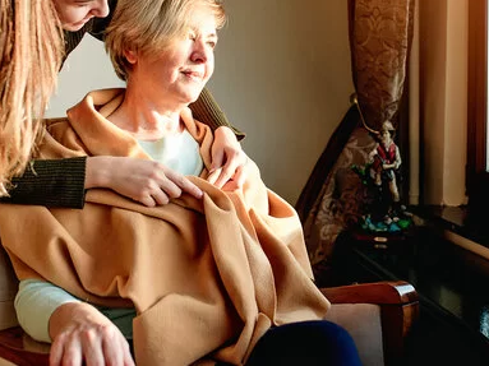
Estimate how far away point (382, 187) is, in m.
2.15
